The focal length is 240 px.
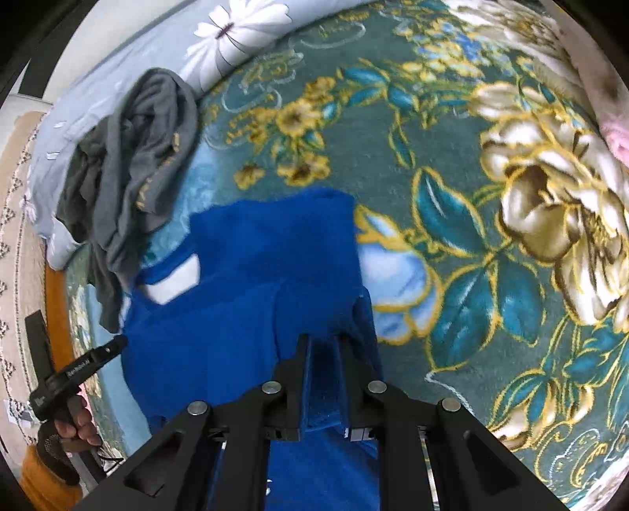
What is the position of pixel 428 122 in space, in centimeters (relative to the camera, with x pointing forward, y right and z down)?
(13.5, 7.8, -10.8)

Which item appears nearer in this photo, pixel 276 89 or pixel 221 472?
pixel 221 472

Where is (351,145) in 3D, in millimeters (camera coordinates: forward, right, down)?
(158, 24, -93)

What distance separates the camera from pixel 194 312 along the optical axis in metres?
0.191

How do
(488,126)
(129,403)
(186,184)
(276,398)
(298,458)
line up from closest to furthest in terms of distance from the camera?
1. (276,398)
2. (488,126)
3. (298,458)
4. (186,184)
5. (129,403)

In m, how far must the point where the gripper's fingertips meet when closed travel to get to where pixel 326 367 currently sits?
0.017

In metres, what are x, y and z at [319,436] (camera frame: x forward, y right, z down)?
(0.145, 0.000, 0.115)

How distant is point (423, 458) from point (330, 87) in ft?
0.794

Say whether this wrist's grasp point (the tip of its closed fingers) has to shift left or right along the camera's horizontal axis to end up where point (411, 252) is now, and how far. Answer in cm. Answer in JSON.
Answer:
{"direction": "right", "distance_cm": 5.6}

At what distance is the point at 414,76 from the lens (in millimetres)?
136

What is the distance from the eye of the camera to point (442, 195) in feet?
0.439

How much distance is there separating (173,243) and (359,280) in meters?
0.211

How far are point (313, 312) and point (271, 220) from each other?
0.071 metres

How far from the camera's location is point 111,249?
0.796ft

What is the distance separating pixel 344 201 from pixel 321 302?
0.218 feet

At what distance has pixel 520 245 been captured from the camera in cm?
11.2

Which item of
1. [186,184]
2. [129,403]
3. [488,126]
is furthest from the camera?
[129,403]

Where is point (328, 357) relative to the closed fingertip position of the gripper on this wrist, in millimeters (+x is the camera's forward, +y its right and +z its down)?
(3, 4, 11)

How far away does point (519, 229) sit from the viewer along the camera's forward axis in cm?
11.2

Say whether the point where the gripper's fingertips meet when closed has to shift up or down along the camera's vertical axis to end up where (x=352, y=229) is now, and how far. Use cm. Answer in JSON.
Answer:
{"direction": "up", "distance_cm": 6.5}

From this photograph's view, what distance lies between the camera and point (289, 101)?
180 millimetres

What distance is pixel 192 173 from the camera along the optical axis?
8.94 inches

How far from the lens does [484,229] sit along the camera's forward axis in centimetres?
12.3

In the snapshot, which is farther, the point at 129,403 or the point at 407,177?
the point at 129,403

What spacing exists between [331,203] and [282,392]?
119 millimetres

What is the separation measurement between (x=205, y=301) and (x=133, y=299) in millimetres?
161

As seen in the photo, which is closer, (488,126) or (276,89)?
(488,126)
